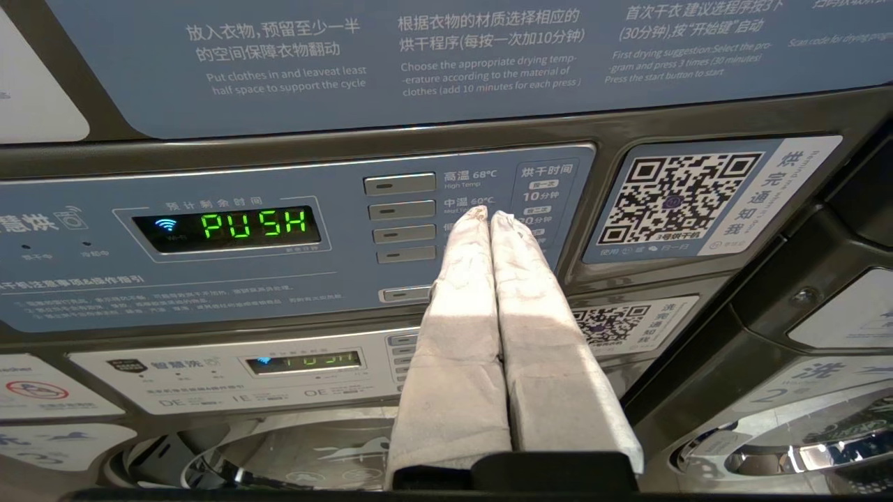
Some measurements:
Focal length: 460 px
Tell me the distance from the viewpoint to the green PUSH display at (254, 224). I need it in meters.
0.190 meters
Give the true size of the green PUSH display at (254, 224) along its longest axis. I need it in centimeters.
7.0 centimeters
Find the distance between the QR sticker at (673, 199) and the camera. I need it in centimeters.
22.4 centimeters
